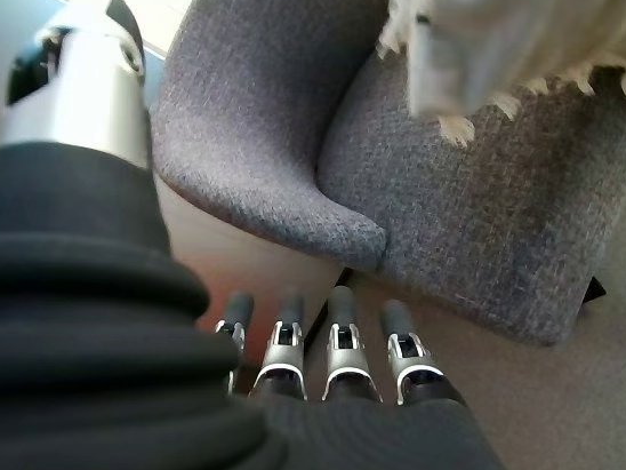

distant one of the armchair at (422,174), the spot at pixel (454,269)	the armchair at (422,174)
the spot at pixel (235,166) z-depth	61.9 cm
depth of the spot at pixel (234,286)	111.8 cm
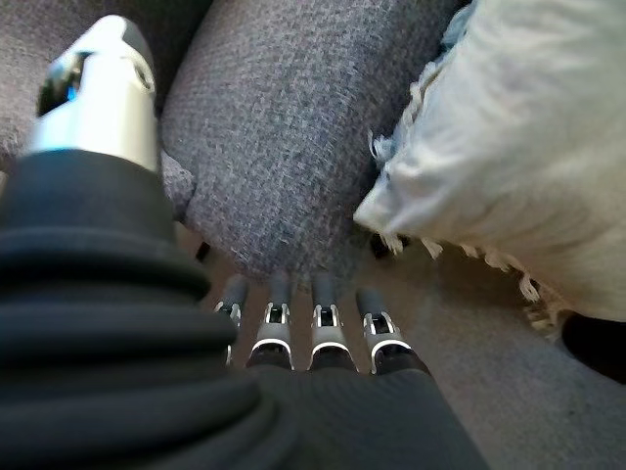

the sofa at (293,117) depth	31.0 cm
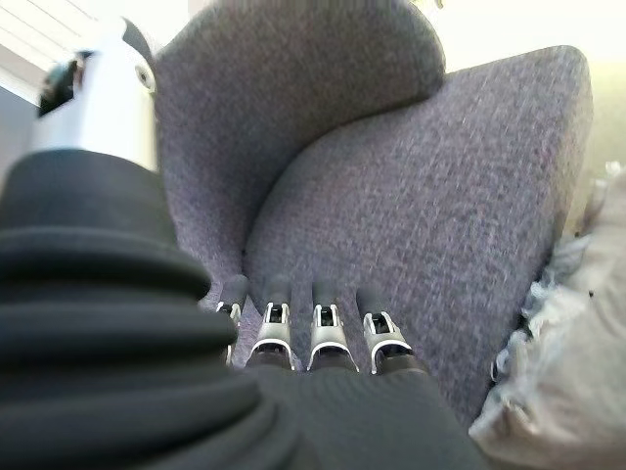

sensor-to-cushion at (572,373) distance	30.8 cm
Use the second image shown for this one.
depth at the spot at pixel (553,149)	23.9 cm
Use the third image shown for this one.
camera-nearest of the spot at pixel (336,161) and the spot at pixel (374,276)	the spot at pixel (374,276)
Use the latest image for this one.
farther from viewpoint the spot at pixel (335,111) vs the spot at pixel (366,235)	the spot at pixel (335,111)
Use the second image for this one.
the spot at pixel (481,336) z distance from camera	49.3 cm
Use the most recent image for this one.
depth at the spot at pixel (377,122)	60.5 cm
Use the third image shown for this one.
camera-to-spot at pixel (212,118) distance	72.1 cm
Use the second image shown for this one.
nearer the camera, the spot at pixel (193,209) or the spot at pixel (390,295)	the spot at pixel (193,209)
